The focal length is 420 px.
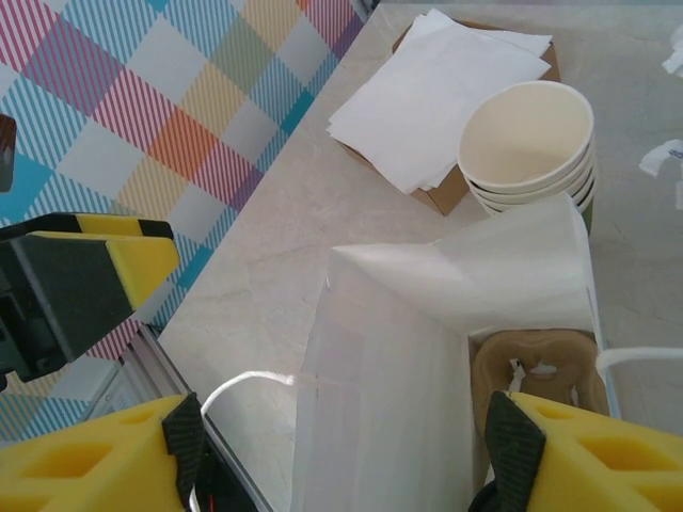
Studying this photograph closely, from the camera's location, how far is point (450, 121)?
1.533 ft

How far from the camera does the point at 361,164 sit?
0.607m

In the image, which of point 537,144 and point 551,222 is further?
point 537,144

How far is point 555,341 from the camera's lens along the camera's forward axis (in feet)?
1.137

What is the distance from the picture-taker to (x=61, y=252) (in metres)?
0.183

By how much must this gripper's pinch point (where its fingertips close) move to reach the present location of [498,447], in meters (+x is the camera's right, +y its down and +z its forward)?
(0.032, 0.005, -0.006)

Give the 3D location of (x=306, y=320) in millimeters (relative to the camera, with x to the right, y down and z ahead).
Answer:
(-39, 83, 553)

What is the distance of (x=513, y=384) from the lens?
369mm

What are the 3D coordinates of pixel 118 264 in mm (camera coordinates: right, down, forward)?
(-100, 3, 193)

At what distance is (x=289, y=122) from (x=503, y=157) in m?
0.528

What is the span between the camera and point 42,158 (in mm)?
554

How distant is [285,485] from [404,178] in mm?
377

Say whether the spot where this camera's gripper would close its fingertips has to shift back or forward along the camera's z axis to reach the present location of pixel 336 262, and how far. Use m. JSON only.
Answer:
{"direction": "forward", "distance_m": 0.126}

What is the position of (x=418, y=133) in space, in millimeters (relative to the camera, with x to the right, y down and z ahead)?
(96, -144, 486)

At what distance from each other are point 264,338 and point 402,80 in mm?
389

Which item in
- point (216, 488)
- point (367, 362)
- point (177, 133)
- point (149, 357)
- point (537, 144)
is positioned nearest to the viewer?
point (367, 362)

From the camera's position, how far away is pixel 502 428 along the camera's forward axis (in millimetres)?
85

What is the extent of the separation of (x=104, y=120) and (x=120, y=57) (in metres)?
0.088

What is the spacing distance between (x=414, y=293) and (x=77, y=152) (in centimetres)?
54.2

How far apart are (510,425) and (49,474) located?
0.082 meters

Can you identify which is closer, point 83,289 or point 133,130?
point 83,289

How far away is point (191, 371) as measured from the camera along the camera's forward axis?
640 millimetres

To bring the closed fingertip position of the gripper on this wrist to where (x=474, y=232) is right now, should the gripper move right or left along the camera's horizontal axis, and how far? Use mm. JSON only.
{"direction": "right", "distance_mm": 58}

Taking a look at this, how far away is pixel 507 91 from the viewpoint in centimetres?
30.9

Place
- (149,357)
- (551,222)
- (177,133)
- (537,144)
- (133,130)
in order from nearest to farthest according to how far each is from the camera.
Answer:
(551,222) < (537,144) < (133,130) < (177,133) < (149,357)

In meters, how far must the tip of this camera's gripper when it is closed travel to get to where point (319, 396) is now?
0.117

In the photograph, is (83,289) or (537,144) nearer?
(83,289)
